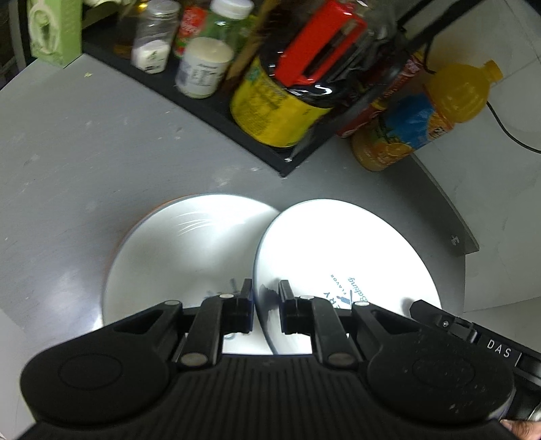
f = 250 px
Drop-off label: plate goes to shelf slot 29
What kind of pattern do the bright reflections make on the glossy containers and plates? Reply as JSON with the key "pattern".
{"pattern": "small dots"}
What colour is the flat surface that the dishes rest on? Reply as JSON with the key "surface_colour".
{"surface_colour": "grey"}
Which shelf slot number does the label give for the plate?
The label gives shelf slot 29 for the plate.
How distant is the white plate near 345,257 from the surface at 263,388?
around 0.153 metres
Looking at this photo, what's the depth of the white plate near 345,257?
around 0.189 metres
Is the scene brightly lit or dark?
The scene is brightly lit.
